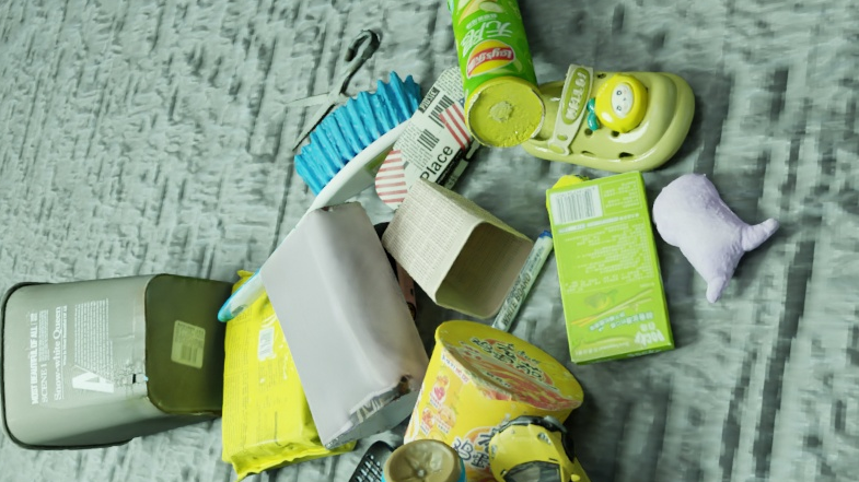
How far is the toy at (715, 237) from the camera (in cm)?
82.3
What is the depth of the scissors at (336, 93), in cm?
116.2
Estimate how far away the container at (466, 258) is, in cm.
95.3
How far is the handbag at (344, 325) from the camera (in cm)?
96.4
